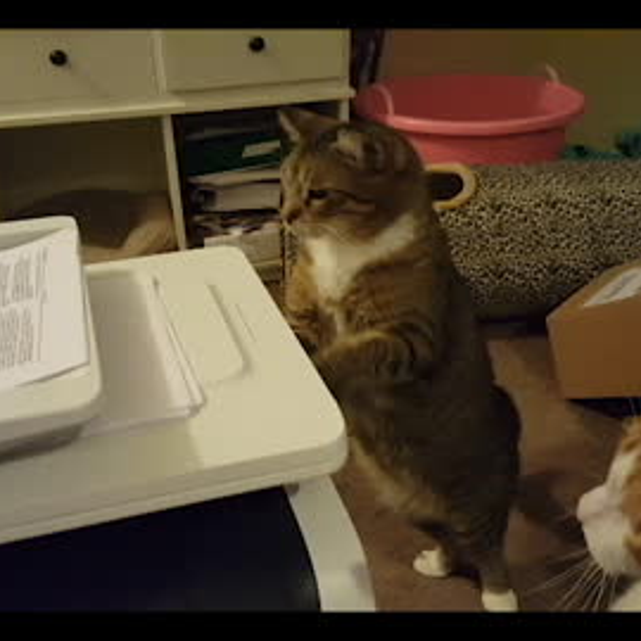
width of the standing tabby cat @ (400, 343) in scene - 16.5 cm.
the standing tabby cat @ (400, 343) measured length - 53.6 cm.
